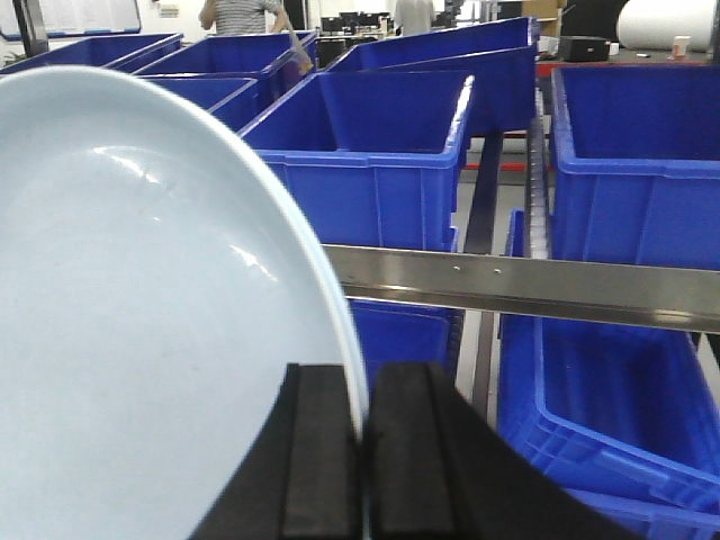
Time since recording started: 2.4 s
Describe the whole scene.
A smooth white dish fills much of the left side, close to the camera, with a dark blurry object beside its lower edge. Behind it is a metal-framed rack holding many blue open bins. Parts of people and a white roll are visible along the top.
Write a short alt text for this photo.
A shiny white dish is seen close up in front of a metal rack of blue plastic bins.
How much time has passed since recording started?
2.4 seconds
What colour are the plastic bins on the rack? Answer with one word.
Blue
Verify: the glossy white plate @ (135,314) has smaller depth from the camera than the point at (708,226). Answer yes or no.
Yes.
